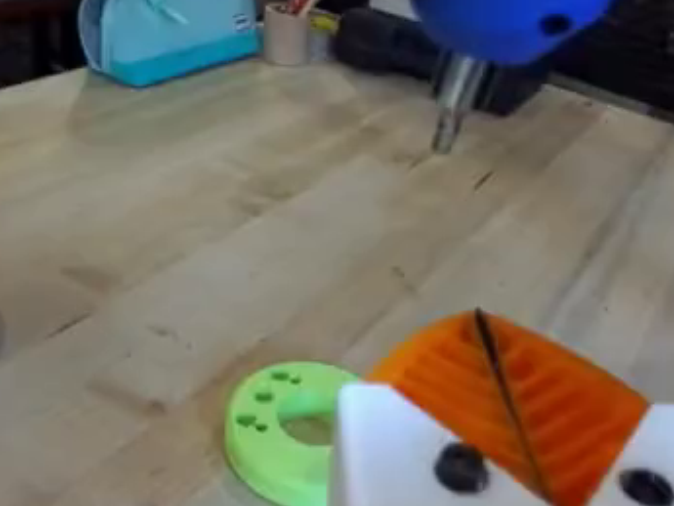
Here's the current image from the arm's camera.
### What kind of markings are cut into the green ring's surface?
Small rounded holes

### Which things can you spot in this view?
A light blue pouch, a small cup holding some items, some dark objects, a blue object with a metal tip, a green ring, and an orange and white gripper are in view on or above a wooden table.

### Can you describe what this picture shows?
An orange and white gripper reaches over a wooden tabletop near a bright green ring, with a blue object with a metal tip above and a light blue pouch and other items at the back.

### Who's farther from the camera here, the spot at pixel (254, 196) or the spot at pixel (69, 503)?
spot at pixel (254, 196)

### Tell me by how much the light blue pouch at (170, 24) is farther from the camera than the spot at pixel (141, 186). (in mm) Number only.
172

